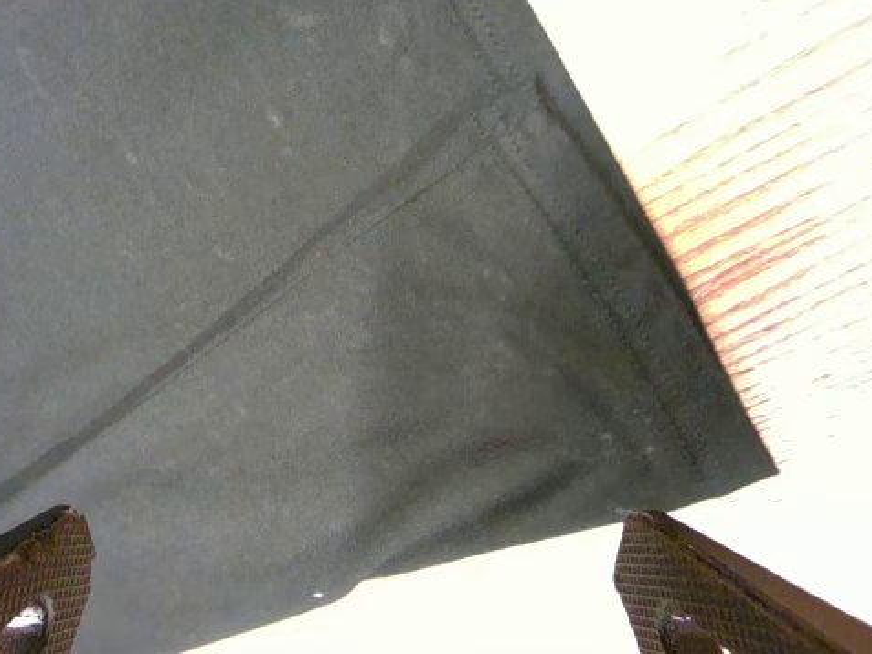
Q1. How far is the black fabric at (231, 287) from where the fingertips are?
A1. Right now, the black fabric at (231, 287) is 5.5in from the gripper tips.

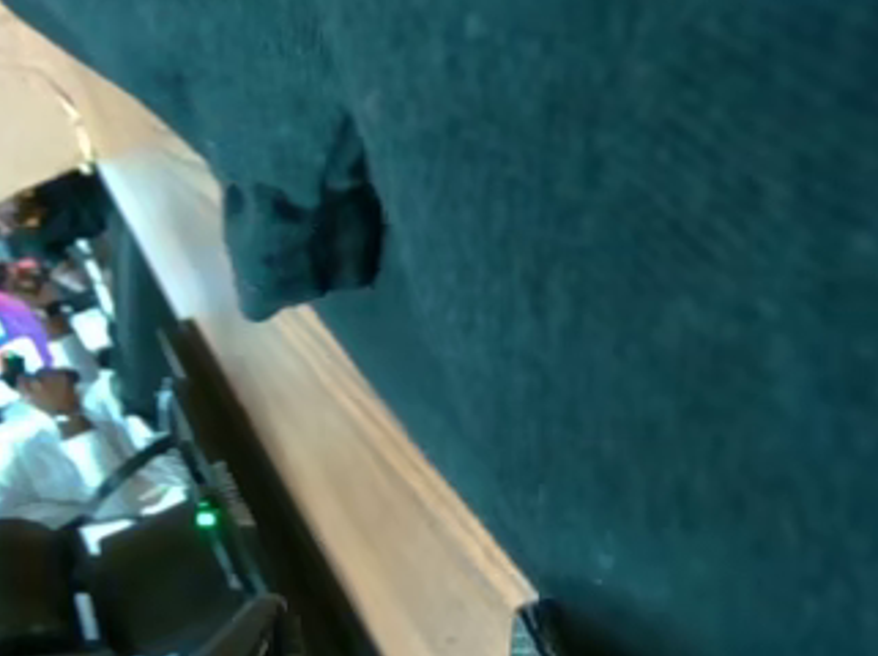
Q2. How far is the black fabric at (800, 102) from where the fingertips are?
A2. Right now, the black fabric at (800, 102) is 2.7in from the gripper tips.

